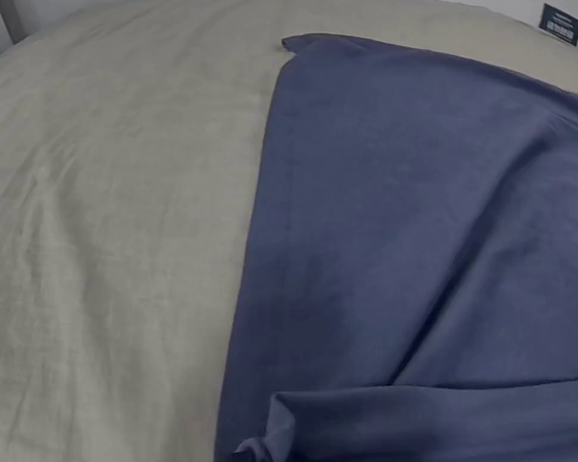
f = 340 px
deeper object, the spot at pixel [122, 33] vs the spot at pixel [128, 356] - The spot at pixel [122, 33].
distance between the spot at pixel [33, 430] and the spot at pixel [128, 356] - 6.1 centimeters.
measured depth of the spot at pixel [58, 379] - 12.1 centimeters.
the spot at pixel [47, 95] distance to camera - 33.5 centimeters.
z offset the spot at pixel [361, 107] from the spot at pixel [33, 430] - 15.0 centimeters.
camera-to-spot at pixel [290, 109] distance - 25.2 centimeters.
